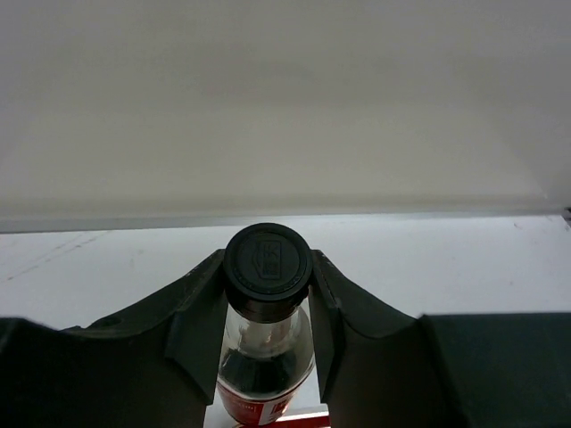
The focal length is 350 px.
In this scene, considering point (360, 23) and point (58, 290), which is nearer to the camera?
point (360, 23)

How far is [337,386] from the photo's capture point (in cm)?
7.5

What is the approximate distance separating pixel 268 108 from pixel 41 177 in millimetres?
363

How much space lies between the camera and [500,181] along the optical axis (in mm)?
624

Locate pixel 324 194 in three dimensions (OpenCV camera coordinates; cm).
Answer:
(8.0, -4.3, 61.7)

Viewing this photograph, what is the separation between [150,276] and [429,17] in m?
0.501

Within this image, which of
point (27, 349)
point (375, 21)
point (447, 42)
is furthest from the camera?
point (447, 42)

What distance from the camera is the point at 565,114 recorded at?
1.660 feet

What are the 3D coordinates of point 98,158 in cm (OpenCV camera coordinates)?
(-26.2, -8.8, 50.1)

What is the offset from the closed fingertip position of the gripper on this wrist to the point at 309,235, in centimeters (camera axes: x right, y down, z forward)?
(5.7, 1.3, 45.3)

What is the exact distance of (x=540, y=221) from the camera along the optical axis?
0.661 meters

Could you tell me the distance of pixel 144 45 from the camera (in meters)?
0.374

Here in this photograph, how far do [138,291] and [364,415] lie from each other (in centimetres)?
51.2

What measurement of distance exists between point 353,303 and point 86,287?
0.532 meters

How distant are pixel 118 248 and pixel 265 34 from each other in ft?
1.294

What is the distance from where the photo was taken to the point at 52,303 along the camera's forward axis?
0.496 meters

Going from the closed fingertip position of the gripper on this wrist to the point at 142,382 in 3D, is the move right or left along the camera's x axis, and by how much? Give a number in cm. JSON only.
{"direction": "left", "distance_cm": 1.8}

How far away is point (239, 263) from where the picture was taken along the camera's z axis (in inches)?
4.66

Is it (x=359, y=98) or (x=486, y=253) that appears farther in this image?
(x=486, y=253)

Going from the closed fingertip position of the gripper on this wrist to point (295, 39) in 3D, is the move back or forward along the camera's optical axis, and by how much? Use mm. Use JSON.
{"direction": "forward", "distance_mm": 234}

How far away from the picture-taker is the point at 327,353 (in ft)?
0.280

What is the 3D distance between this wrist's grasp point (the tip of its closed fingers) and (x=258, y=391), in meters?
0.071

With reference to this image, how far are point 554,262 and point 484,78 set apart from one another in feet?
1.223

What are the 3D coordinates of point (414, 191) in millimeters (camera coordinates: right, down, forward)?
(245, -50, 628)

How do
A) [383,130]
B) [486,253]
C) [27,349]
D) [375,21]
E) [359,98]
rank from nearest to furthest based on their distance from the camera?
[27,349]
[375,21]
[359,98]
[383,130]
[486,253]

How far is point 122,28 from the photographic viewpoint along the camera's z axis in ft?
1.173

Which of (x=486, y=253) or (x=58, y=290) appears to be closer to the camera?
(x=58, y=290)
